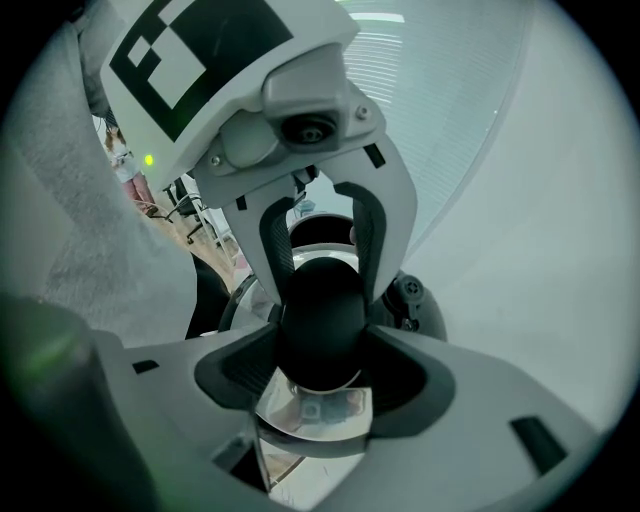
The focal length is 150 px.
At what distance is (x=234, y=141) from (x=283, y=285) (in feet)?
0.341

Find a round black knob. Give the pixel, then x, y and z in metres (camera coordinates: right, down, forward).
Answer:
(323, 321), at (0.001, 0.036, 0.077)

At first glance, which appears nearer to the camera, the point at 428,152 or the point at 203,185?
the point at 203,185

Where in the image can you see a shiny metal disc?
[312,414]

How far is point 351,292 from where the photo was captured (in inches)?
3.45

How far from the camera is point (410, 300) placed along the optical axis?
11.8 centimetres

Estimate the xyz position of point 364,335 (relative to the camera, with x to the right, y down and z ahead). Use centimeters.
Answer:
(2.2, 4.1, 6.9)

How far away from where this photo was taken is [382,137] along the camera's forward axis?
7.1cm

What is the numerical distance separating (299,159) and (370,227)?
2.56 inches

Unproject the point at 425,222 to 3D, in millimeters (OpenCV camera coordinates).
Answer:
(464, -143, 588)

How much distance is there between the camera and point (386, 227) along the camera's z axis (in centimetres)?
9.6

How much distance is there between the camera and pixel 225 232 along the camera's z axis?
1.002m

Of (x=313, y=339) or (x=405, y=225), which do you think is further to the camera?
(x=405, y=225)

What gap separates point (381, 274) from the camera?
0.110 metres

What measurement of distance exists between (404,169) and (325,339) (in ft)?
0.353

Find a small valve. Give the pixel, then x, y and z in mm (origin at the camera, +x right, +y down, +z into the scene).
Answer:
(412, 293), at (85, 36, 126)

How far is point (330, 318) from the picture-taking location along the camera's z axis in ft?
0.254

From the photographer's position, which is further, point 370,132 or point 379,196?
point 379,196

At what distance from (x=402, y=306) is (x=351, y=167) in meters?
0.120

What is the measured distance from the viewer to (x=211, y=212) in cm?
107.8
